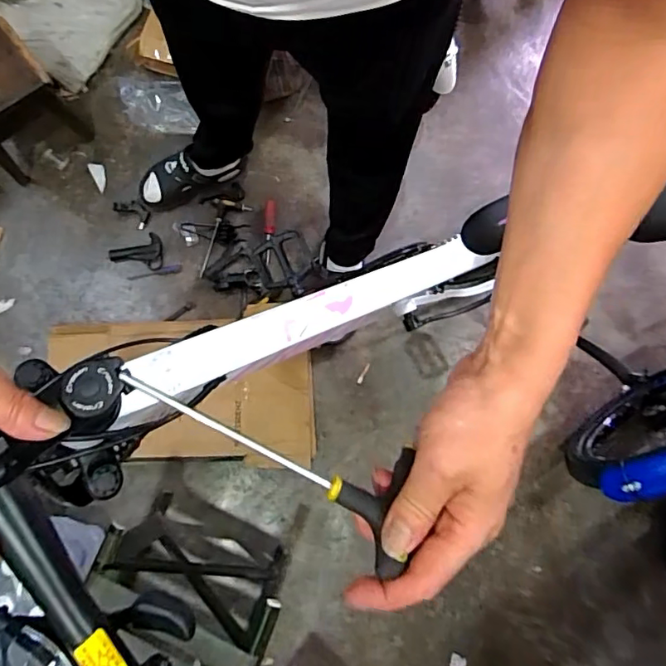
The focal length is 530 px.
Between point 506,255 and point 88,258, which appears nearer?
point 506,255

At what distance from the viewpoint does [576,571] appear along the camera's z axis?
117.7cm

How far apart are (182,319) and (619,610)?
1.07 m

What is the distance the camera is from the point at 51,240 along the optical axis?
123.6 cm

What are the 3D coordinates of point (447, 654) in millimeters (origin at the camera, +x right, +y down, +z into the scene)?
(217, 601, 1191)

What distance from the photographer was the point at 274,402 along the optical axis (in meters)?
1.17

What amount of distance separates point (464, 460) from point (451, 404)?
0.03 m

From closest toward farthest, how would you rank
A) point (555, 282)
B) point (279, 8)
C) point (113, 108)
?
1. point (555, 282)
2. point (279, 8)
3. point (113, 108)

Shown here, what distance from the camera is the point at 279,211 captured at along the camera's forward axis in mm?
1290

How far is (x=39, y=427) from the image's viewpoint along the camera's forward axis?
1.012 feet

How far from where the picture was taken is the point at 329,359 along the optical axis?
4.068 feet

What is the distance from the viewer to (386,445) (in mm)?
1220

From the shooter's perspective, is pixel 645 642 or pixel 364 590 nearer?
pixel 364 590

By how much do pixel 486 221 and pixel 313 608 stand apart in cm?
93.7

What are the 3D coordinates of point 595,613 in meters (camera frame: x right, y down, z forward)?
(0.517, 0.529, 1.216)

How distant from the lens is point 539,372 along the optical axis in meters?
0.32

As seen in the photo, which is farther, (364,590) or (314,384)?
(314,384)

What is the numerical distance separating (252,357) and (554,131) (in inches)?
12.77

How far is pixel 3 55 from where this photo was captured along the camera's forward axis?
0.98 metres

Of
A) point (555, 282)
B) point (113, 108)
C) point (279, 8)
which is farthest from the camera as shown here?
point (113, 108)

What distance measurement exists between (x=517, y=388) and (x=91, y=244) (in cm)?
119.8

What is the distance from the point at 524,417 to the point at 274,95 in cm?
119.4

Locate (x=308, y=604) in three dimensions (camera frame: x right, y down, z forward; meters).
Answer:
(-0.054, 0.515, 1.177)
